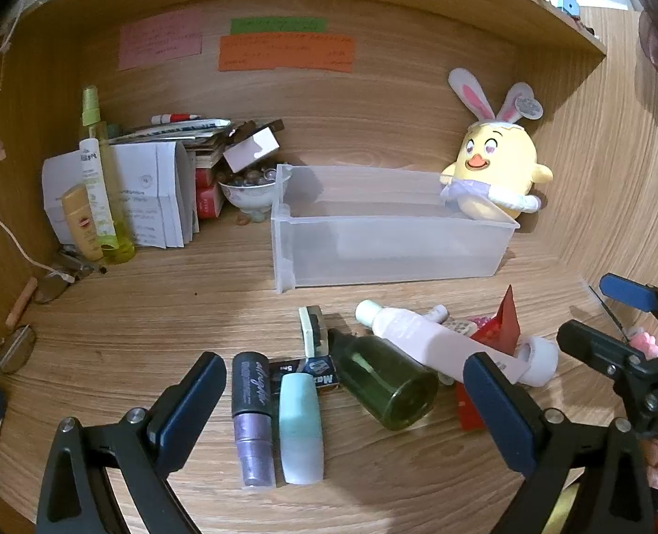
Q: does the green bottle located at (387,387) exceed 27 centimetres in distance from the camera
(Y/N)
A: N
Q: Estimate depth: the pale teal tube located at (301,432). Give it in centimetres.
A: 14.3 centimetres
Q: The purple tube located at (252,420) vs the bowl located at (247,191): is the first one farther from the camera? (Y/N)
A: N
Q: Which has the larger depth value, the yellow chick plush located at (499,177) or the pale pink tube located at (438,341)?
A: The yellow chick plush
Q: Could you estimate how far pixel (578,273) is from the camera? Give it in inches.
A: 12.7 inches
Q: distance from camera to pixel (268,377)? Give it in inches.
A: 6.7 inches
